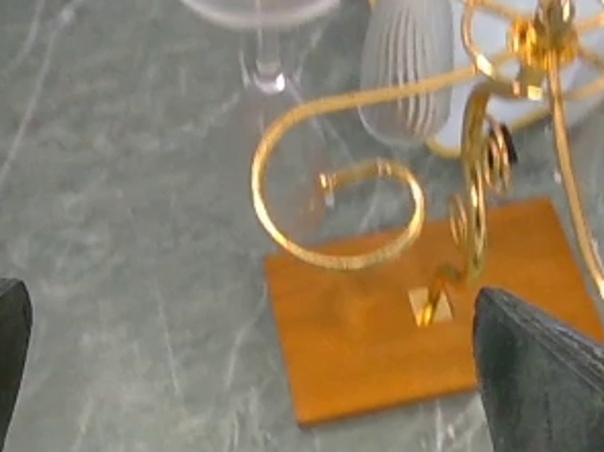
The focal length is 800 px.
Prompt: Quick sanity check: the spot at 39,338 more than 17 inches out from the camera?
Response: yep

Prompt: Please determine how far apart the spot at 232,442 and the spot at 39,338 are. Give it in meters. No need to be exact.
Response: They're about 0.16 meters apart.

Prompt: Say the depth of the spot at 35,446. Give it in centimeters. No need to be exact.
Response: Its depth is about 53 centimeters.

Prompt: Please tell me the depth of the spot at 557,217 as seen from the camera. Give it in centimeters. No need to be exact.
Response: Maybe 58 centimeters.

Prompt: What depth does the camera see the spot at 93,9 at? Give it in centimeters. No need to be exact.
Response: Depth: 69 centimeters.

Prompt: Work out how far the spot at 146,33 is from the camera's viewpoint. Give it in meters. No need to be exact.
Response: It's about 0.68 meters away.

